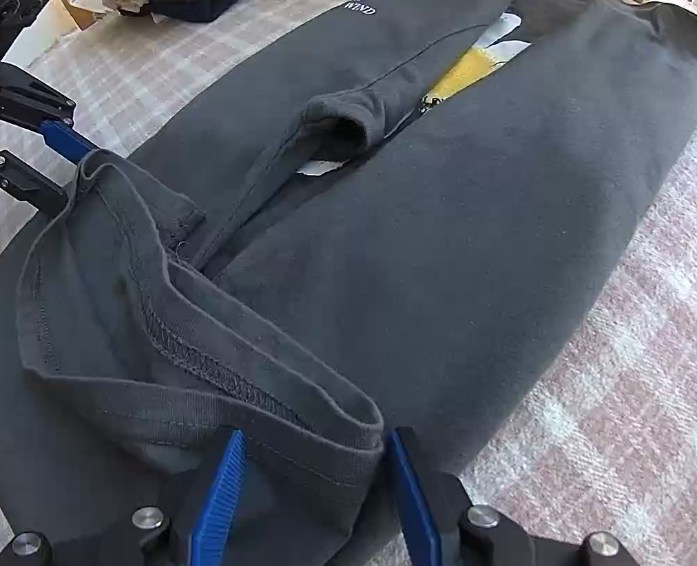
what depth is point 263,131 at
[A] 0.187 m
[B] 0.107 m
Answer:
[A]
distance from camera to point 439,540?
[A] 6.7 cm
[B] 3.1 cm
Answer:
[A]
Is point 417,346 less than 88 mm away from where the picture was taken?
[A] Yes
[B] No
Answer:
[B]
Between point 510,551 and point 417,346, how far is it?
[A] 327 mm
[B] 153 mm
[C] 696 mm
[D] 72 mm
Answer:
[D]
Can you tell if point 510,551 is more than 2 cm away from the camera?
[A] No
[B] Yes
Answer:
[B]
